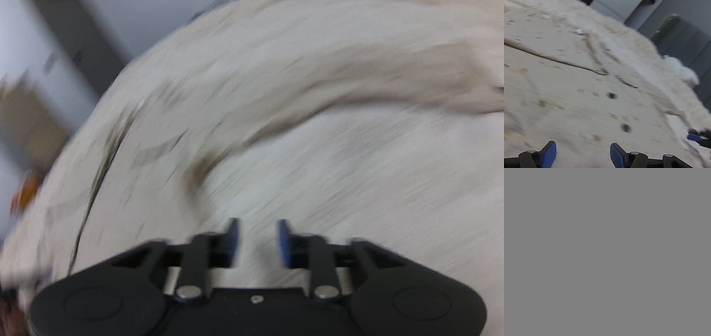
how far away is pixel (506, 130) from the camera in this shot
11.6 cm

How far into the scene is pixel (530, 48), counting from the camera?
24.0 cm

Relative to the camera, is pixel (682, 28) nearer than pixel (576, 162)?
No

